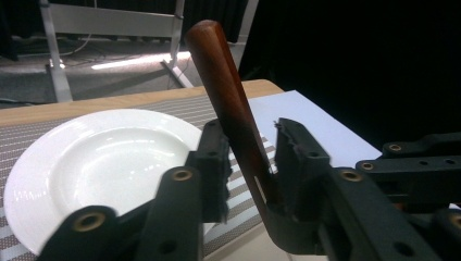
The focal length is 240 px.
If the robot grabbed at the view's centre and missed the plate located at <97, 162>, which way should the next attempt move, left or right?
1: left
2: right
1
If the camera turned away from the plate located at <97, 162> by mistake, from which edge of the view would the plate located at <97, 162> leave, left or right?
1: left
2: right
1
